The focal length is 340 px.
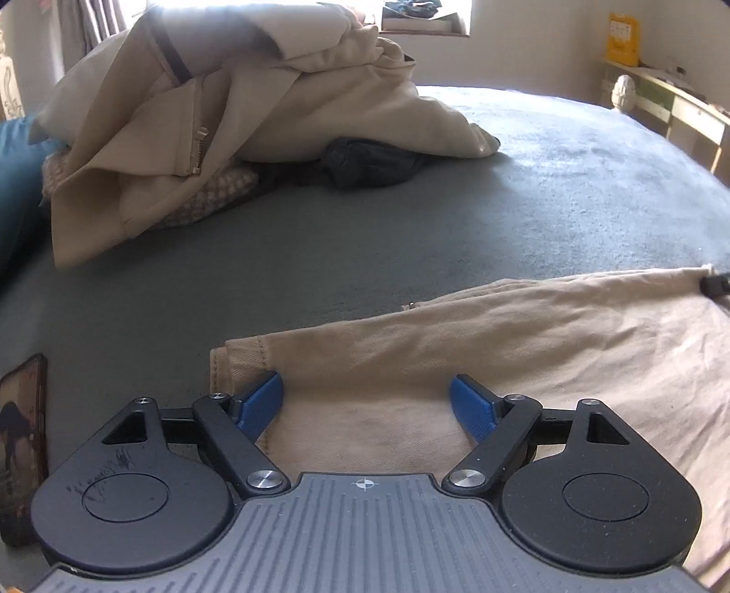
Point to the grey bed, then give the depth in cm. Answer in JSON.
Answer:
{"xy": [570, 192], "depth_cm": 32.0}

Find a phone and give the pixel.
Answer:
[21, 438]

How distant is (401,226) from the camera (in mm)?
276

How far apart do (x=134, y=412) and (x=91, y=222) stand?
0.26m

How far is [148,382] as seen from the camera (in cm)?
18.3

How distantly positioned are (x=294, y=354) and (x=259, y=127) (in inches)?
10.41

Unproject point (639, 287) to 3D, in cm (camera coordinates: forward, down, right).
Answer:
(18.5, -1.2, 19.2)

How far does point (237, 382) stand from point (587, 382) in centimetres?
16.7

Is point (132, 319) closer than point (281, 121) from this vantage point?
Yes

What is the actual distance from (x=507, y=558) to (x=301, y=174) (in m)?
0.35

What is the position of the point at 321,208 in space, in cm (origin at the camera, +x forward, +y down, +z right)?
(30.3, -8.6, -4.0)

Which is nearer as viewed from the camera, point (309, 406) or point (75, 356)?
point (309, 406)

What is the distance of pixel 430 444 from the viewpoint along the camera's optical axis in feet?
0.42

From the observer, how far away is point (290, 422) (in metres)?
0.14

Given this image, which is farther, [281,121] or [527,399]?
[281,121]

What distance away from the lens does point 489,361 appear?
155 mm

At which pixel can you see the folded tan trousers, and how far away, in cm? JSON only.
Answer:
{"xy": [525, 347], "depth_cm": 15.8}

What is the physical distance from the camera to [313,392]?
0.466ft

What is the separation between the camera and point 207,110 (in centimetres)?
25.5

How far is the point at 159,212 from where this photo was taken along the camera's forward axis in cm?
25.6
